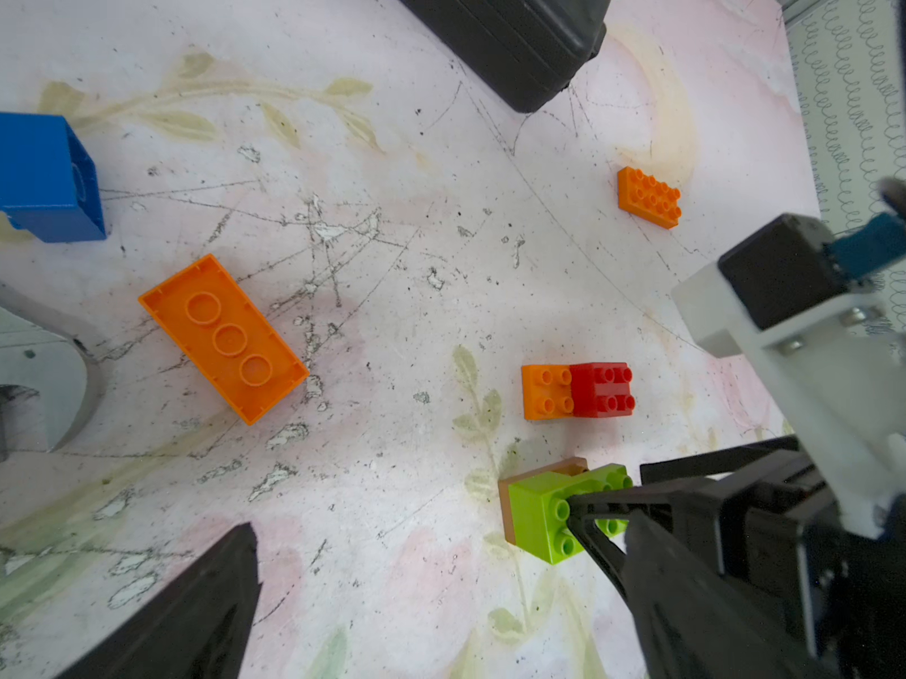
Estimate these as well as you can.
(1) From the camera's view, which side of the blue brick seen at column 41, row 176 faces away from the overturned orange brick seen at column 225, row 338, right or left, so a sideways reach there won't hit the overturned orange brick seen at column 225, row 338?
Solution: left
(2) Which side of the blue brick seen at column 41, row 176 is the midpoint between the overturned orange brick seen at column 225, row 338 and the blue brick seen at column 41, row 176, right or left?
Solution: right
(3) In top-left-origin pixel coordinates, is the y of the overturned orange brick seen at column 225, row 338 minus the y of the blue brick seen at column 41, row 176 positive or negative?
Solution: positive
